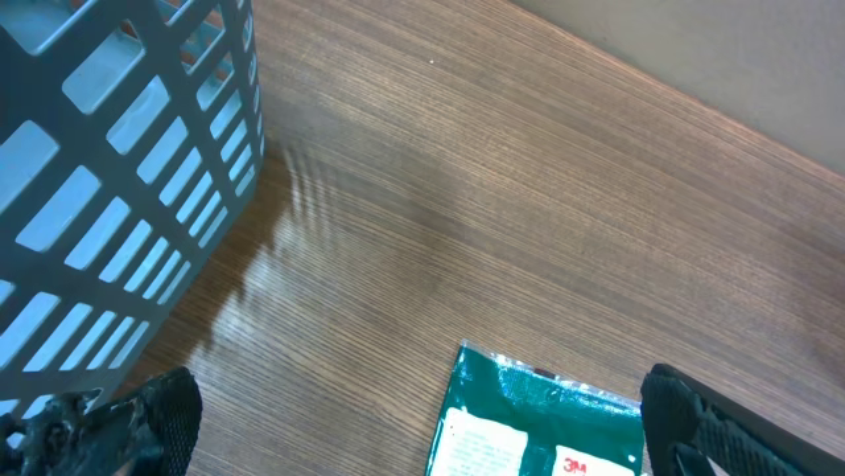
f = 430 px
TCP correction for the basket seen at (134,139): 3.9 inches to the left / 1.5 inches up
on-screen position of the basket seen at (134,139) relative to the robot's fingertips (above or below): above
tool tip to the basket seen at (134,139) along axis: 2.9 inches
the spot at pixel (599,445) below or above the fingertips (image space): below
